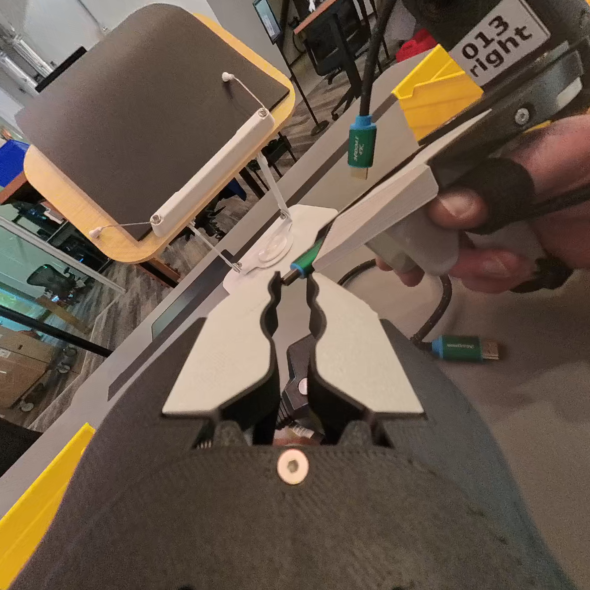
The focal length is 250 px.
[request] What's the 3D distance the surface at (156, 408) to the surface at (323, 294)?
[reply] 71 millimeters
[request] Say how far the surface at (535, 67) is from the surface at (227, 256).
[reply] 538 millimeters
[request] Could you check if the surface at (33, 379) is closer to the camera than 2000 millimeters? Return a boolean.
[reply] False
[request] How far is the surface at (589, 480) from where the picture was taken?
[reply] 131 millimeters
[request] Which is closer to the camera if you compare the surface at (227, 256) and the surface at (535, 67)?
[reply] The surface at (535, 67)
